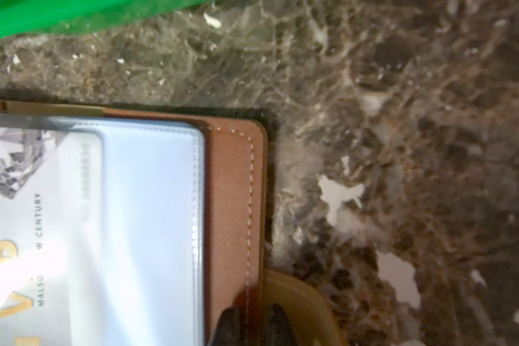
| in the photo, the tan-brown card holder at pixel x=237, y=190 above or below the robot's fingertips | above |
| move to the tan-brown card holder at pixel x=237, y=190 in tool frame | left: 0.2 cm, then up: 3.4 cm, then forward: 1.5 cm |
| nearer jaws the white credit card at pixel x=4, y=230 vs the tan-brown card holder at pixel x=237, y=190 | the tan-brown card holder |
